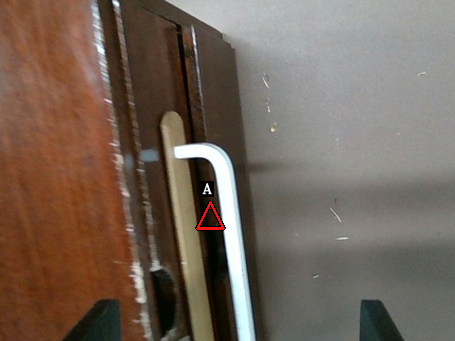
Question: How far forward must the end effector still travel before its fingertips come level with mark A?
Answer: about 9.6 cm

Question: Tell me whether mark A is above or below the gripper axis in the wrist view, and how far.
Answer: up: 1.6 cm

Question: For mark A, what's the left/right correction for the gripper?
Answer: left: 2.5 cm

